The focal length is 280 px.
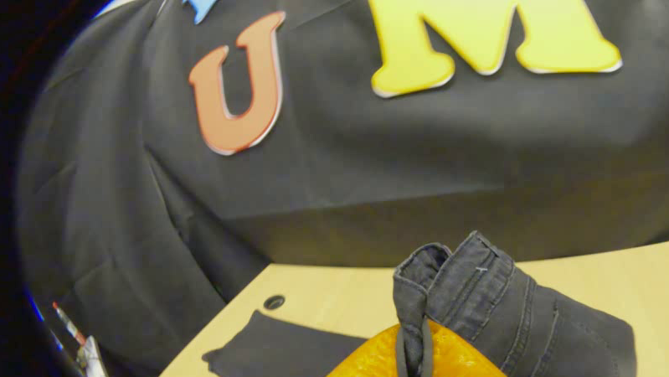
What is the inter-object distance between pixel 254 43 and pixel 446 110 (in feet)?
1.439

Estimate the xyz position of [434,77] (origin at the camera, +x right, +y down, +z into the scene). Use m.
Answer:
(0.133, -0.189, 0.349)

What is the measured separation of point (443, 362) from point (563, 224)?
413mm

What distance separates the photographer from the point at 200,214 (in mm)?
721

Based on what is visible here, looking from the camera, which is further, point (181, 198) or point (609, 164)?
point (181, 198)

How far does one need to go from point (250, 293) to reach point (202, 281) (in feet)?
1.054

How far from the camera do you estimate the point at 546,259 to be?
363 millimetres

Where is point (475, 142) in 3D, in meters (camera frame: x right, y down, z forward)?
(0.196, -0.081, 0.346)

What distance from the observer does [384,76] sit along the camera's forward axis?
1.276 ft

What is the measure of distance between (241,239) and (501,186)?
0.654 m

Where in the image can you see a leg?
(276, 358)

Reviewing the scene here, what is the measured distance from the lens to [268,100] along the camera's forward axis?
52.6 centimetres

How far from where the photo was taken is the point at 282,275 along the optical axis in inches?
25.98

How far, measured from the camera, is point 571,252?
33.2cm

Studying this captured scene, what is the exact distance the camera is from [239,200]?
2.107 ft

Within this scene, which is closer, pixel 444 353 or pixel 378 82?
pixel 444 353

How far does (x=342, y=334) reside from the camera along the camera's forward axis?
362 millimetres

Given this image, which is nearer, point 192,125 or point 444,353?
point 444,353
